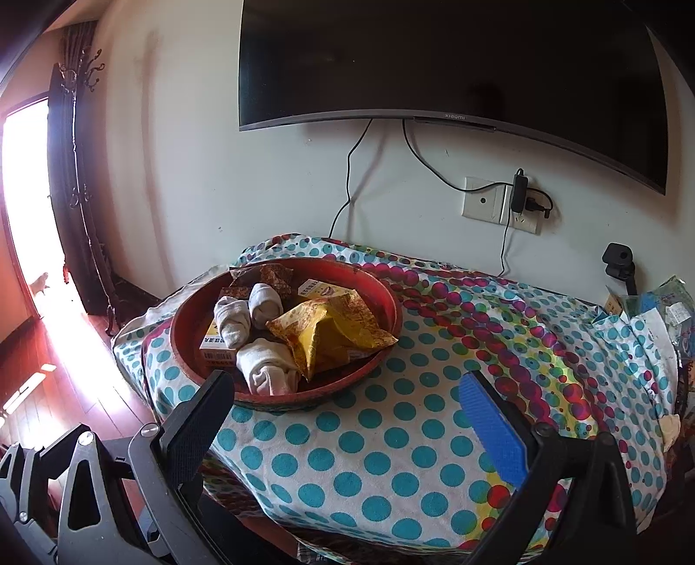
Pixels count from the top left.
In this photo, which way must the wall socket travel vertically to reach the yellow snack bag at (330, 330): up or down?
down
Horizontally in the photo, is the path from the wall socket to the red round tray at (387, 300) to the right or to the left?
left
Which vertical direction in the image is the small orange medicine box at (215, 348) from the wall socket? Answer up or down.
down
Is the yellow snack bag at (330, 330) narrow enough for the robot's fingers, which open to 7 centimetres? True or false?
false
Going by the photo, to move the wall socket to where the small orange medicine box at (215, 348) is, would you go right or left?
left
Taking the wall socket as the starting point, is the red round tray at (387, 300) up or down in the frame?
down
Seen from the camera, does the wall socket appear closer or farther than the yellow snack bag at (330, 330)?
farther
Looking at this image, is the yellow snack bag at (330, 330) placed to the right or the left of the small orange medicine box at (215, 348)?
right
